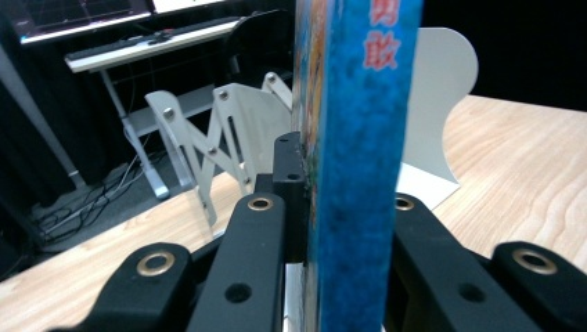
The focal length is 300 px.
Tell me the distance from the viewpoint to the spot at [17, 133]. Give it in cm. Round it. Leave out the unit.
154
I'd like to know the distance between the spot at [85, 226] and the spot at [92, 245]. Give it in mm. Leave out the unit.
1387
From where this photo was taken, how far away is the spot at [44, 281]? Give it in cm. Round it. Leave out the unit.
33
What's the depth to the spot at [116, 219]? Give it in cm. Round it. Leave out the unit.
150
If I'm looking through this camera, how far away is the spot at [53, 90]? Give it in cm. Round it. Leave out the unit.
155
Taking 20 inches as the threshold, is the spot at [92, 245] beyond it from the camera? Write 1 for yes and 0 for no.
0
